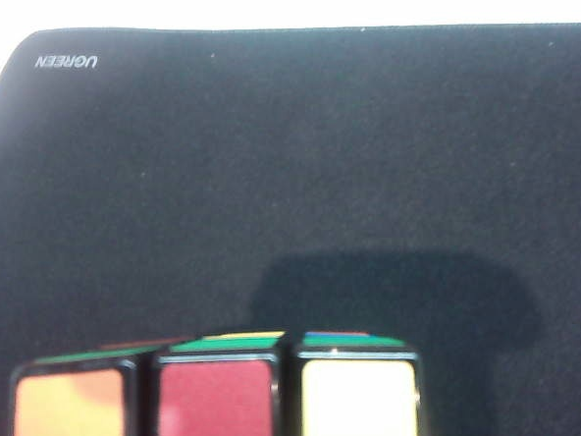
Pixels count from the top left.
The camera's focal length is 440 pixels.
Input: Compared with the cube near (216, 400), is the surface at (460, 3) closer to the camera? True or false?
Output: false
Input: I'm checking: the surface at (409, 15) further than 9 cm from the camera? True or false?
Output: true
Input: Find the distance between the surface at (570, 215) and the camera. Tell me briefly.
Output: Roughly 13.5 cm.
Input: distance from camera to the surface at (316, 422)? Tell me briefly.
Output: Approximately 6.4 cm.
Input: Distance of the surface at (471, 433) from camera < 7 cm? True or false?
Output: false
Input: Is the surface at (432, 155) farther from the camera than the surface at (243, 374)? True or false?
Output: true
Input: Quick check: how far is the surface at (409, 15) from the cube near (216, 400)? Tell me briefly.
Output: Straight line: 17.0 cm.
Input: How far is the surface at (570, 215) to the surface at (432, 155)? Tell me briefly.
Output: ~4.5 cm
